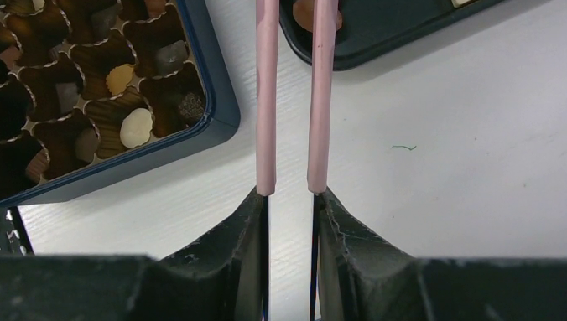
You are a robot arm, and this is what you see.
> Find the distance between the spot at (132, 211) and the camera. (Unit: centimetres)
The depth is 29.4 cm.
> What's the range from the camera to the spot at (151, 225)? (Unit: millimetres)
It's about 291 mm away.
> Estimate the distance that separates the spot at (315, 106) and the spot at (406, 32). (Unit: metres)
0.192 m
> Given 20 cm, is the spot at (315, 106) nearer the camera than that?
yes
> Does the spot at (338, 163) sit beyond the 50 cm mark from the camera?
no
